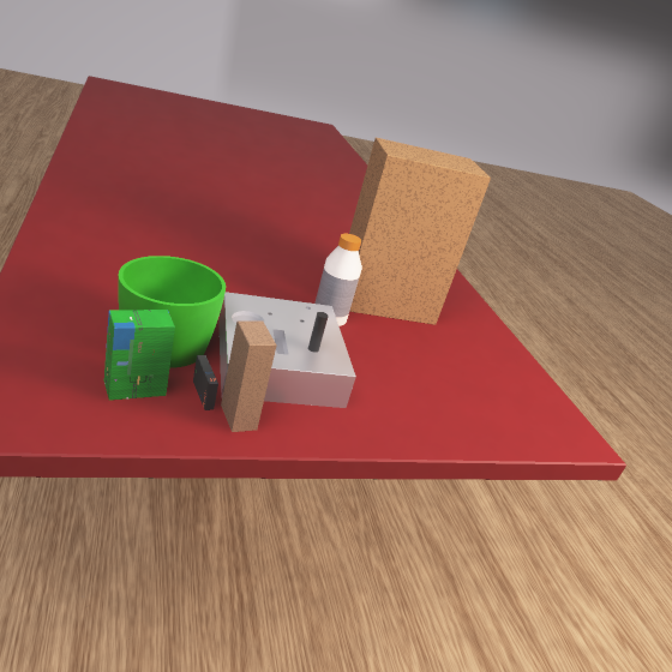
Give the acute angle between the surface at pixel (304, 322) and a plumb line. 90 deg.
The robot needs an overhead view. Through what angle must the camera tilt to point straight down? 61 deg.
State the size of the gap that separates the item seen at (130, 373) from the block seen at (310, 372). 6.1cm.
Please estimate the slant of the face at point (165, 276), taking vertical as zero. 5 deg.
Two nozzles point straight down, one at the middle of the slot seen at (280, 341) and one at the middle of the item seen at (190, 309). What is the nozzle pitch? 13.6cm.
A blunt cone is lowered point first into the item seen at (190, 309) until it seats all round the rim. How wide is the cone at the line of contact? 11.1cm.
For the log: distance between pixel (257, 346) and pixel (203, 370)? 10.1cm.
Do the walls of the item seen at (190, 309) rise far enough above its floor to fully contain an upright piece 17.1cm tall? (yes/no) No.
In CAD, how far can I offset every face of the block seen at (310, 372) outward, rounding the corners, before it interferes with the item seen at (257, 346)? 0.8cm.
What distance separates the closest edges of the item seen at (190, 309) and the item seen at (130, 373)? 0.9cm.
